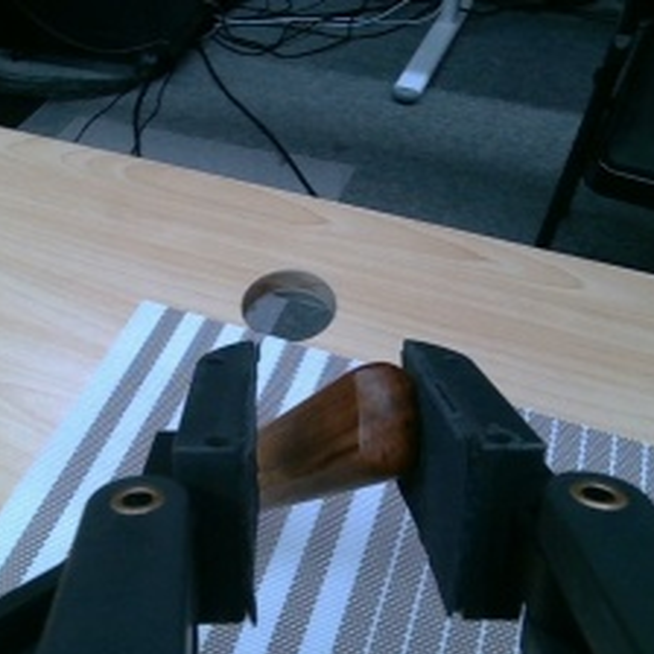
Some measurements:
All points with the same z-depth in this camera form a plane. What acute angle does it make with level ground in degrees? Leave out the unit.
38
